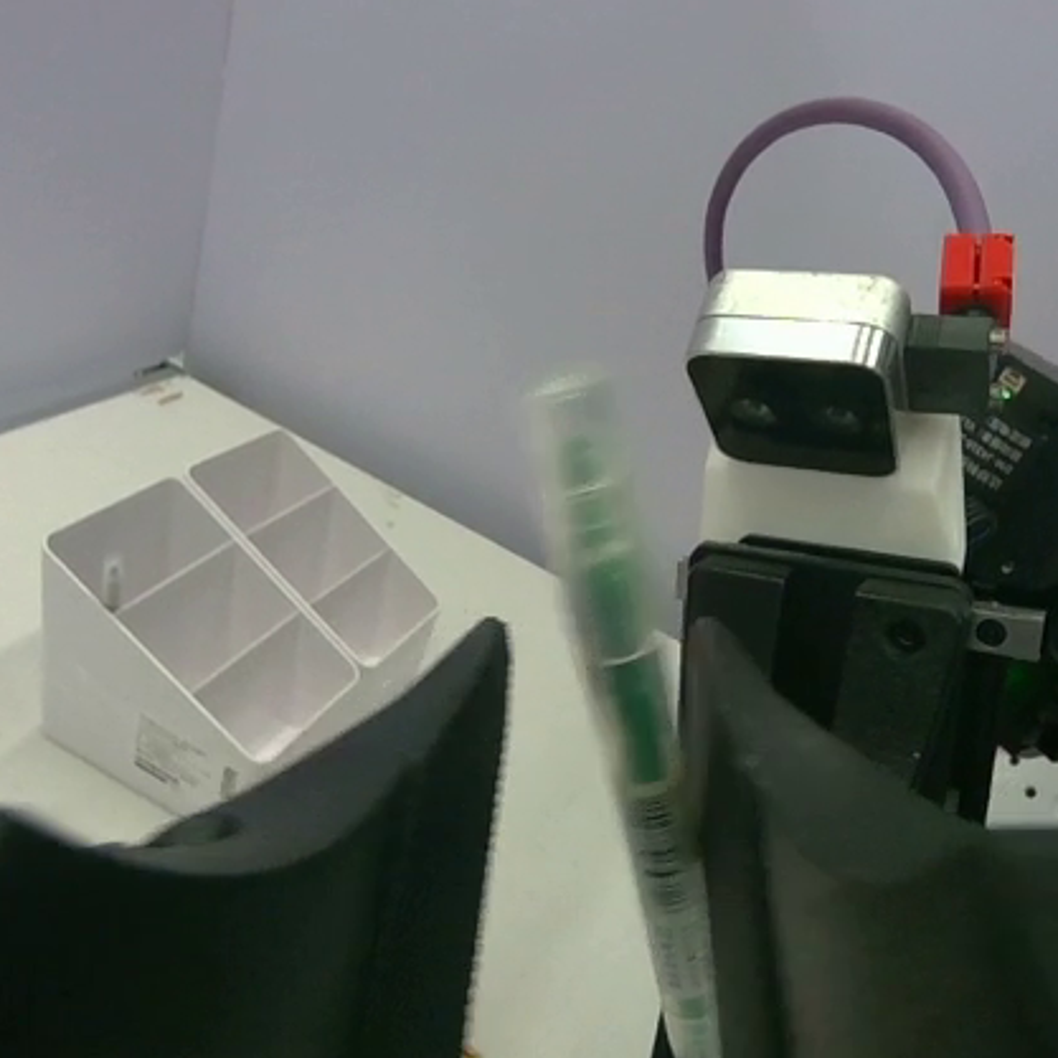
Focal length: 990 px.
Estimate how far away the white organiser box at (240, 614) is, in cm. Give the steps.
Actual size: about 21.6 cm
Edge pixels: (43, 713), (384, 543)
Size in pixels = sqrt((384 - 43)^2 + (713 - 543)^2) = 381 px
Depth = focal length * actual size / size in pixels = 990 * 21.6 / 381 = 56.1 cm
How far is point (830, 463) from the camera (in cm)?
21.3
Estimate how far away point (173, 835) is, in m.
0.075
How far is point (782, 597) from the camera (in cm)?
20.4
